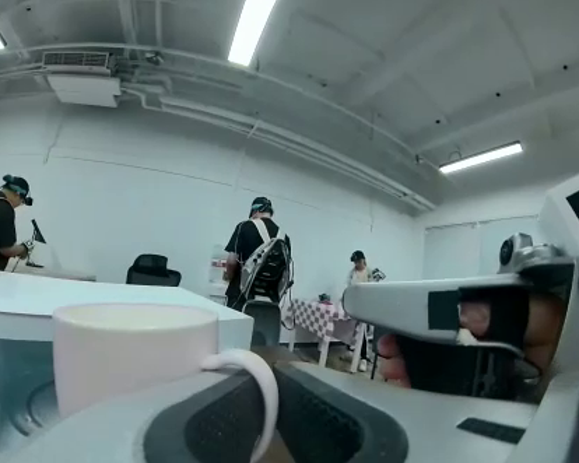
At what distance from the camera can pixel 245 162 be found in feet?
9.205

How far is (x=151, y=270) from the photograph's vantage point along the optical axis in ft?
4.859

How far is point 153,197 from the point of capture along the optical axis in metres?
2.217

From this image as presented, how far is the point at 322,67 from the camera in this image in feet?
8.092

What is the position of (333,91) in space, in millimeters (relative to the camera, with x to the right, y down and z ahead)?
(671, -2062, 2880)

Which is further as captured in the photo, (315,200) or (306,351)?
(315,200)

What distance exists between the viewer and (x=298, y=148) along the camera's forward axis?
270.5 cm

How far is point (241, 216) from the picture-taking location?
2674mm

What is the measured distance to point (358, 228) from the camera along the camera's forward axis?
11.656ft

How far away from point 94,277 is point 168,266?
88.2cm

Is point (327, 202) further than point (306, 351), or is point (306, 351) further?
point (327, 202)

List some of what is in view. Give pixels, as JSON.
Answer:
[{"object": "handle", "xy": [269, 395]}]

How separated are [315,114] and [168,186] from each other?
7.232ft

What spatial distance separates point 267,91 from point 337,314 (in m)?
2.789

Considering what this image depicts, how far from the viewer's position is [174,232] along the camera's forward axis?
227.8cm

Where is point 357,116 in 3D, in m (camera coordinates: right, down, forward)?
(0.798, -1.341, 2.332)

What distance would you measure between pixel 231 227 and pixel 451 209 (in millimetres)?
4178

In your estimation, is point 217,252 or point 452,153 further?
point 452,153
